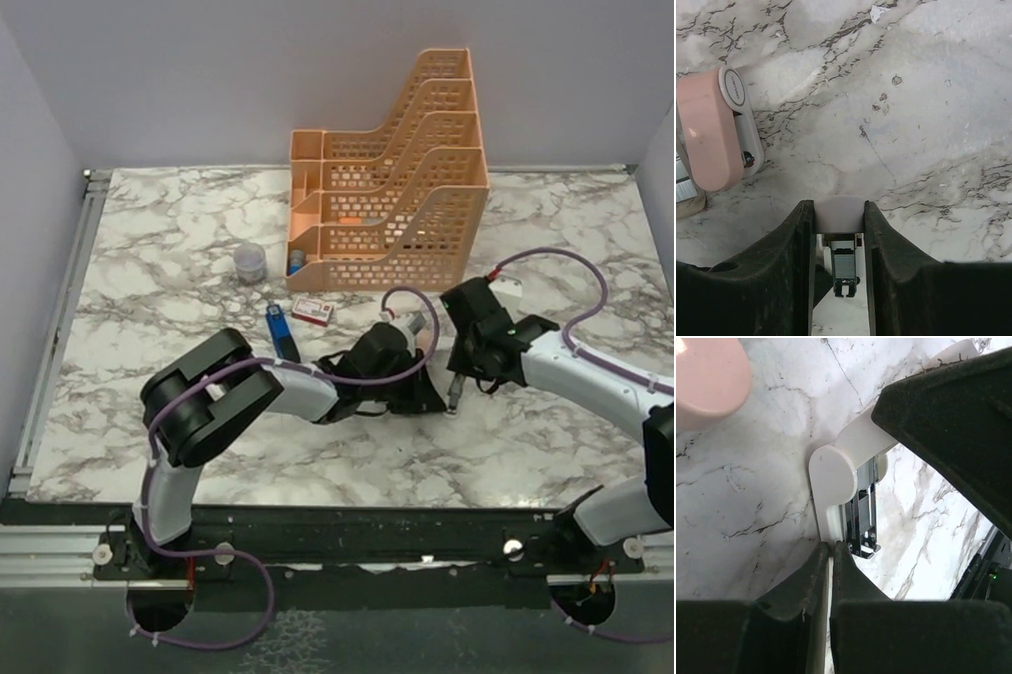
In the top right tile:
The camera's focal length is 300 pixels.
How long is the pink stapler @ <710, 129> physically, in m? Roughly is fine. 0.06 m.
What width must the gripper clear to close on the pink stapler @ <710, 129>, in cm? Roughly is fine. 4 cm.
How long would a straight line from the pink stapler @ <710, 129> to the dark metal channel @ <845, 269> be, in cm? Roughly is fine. 11 cm.
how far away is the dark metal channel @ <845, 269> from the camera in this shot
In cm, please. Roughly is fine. 19 cm.
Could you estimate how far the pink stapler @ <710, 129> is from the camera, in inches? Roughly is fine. 6 in.
